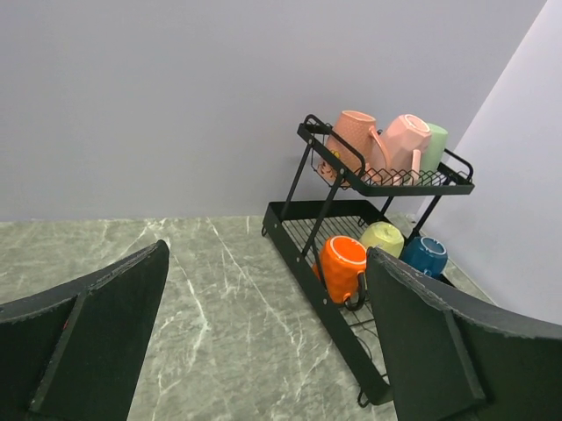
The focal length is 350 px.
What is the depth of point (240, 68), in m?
0.568
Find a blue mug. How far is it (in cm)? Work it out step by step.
Location: (424, 253)
Opposite edges: (408, 244), (444, 265)
Apparent span = √((444 − 408)² + (265 − 244)²) = 42 px
True span ≈ 7.0 cm
Depth = focal length × true span ÷ apparent span = 350 × 7.0 ÷ 42 = 58.3 cm
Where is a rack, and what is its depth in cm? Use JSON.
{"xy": [299, 225], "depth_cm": 79.1}
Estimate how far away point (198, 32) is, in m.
0.511
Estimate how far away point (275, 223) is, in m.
0.681
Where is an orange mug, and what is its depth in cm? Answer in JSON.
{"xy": [342, 254], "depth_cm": 56.0}
